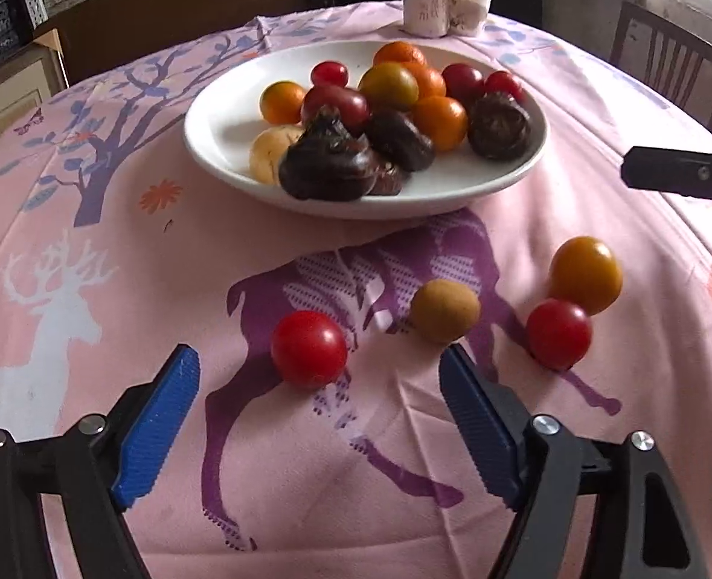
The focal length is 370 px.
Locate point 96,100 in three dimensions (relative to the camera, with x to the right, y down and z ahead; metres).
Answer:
(-0.329, -0.236, 0.343)

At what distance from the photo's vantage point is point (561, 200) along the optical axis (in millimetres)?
208

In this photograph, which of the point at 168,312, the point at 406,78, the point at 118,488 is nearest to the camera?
the point at 118,488

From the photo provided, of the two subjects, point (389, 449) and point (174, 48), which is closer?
point (389, 449)

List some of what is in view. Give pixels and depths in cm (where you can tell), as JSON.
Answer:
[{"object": "dark brown panel", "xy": [179, 0], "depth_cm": 74.3}, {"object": "pink tablecloth", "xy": [94, 315], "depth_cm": 16.1}, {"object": "wooden chair", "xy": [668, 61]}]

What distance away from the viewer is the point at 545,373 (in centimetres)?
14.4

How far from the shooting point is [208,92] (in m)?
0.237

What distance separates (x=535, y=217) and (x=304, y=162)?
14.1 centimetres

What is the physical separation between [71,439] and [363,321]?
123 millimetres

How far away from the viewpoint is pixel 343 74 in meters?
0.267

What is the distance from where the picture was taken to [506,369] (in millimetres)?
147

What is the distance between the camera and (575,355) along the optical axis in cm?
13.2

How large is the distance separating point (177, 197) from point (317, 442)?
0.173 meters

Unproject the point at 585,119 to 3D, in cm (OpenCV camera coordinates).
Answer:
(22.1, -15.0, 27.4)

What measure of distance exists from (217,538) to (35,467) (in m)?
0.075

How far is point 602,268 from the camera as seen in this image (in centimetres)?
13.8

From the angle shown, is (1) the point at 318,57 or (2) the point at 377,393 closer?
(2) the point at 377,393

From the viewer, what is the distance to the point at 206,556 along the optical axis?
101 mm
